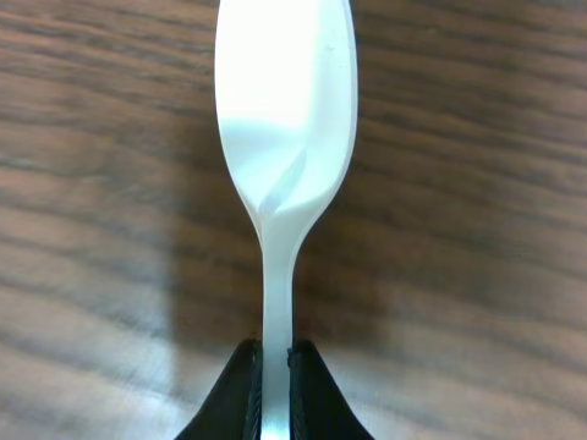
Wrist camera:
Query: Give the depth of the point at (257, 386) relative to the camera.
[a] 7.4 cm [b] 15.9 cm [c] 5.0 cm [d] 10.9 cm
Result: [a]
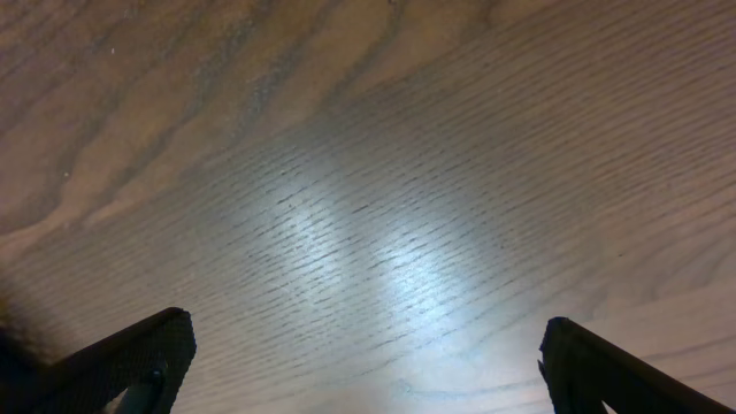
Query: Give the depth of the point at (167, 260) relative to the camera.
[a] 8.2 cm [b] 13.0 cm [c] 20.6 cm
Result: [c]
